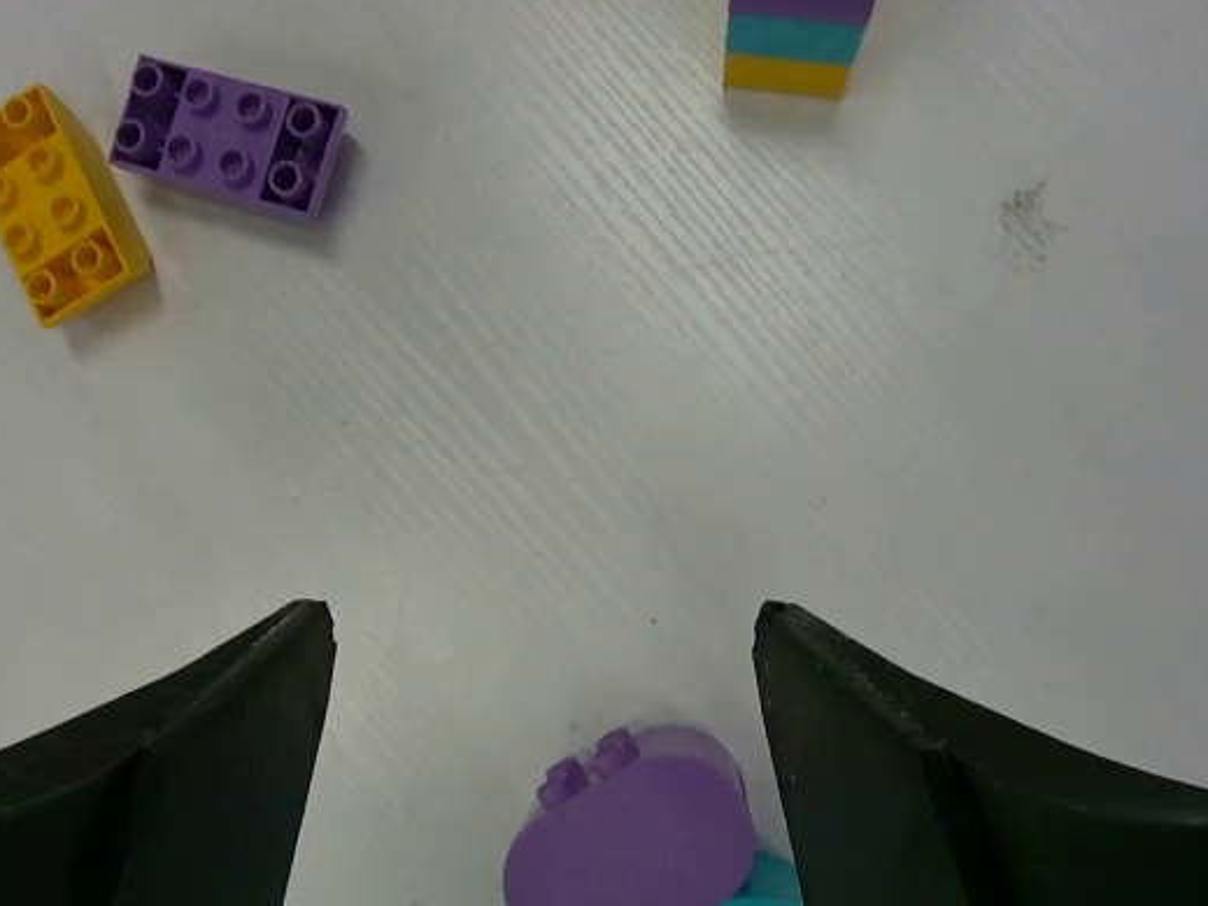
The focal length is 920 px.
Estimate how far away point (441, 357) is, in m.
0.255
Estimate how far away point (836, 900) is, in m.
0.107
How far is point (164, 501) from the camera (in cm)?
26.8
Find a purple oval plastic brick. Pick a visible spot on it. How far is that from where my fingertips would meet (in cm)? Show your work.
Where the fingertips would meet: pixel (539, 621), depth ≈ 14.9 cm
Purple oval plastic brick: pixel (631, 855), depth ≈ 21.3 cm
Ahead = object depth - fingertip depth = 21.3 - 14.9 = 6.4 cm
Right of the fingertips ≈ 2.2 cm
Down from the fingertips ≈ 6.4 cm
Total distance = sqrt(ahead^2 + right^2 + down^2) = sqrt(6.4^2 + 2.2^2 + 6.4^2) = 9.3 cm
